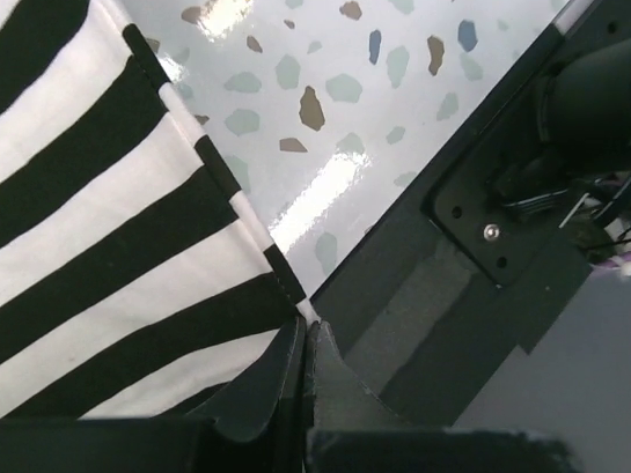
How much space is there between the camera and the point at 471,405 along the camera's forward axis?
0.824 feet

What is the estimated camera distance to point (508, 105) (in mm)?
241

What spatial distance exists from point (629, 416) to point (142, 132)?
0.34 m

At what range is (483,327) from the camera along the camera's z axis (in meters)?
0.25

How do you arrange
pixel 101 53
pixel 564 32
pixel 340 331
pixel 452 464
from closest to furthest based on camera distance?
pixel 452 464
pixel 101 53
pixel 340 331
pixel 564 32

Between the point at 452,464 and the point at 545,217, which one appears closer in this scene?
the point at 452,464

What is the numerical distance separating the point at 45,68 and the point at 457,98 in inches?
7.54

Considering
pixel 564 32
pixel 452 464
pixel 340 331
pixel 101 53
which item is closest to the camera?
pixel 452 464

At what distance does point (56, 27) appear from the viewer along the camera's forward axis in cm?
18.1

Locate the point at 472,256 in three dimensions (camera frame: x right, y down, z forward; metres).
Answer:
(0.085, 0.011, 0.239)

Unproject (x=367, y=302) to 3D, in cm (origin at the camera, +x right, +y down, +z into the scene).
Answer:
(2.7, 3.4, 23.3)

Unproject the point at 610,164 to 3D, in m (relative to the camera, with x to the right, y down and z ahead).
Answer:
(0.138, -0.034, 0.205)

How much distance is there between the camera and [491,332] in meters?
0.25

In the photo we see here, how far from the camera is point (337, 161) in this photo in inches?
8.90

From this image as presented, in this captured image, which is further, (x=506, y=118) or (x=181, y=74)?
(x=506, y=118)

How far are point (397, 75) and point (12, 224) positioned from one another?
0.19 m

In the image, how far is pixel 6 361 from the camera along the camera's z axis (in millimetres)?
190

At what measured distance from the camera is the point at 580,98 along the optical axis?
21.2 centimetres

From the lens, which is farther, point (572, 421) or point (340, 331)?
point (572, 421)

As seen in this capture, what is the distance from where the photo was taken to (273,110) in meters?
0.22

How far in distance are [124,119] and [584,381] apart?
29.5cm

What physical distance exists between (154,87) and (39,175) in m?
0.06

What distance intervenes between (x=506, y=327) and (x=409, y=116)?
0.13 m
